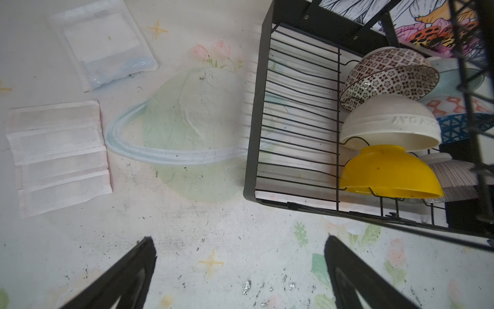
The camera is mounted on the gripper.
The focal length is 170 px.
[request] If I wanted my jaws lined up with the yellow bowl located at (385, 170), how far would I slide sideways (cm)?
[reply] Right by 18.2 centimetres
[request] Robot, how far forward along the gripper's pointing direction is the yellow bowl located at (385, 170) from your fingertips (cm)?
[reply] Approx. 11.8 centimetres
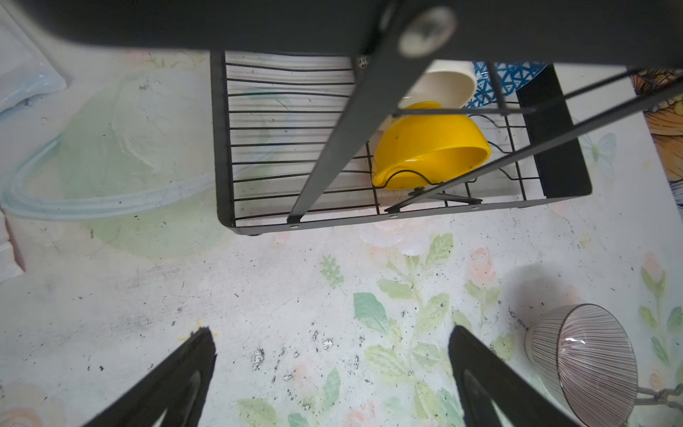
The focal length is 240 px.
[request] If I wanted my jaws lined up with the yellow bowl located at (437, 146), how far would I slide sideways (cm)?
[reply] Right by 8.7 centimetres
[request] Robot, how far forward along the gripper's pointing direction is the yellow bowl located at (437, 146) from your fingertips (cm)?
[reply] Approx. 13.0 centimetres
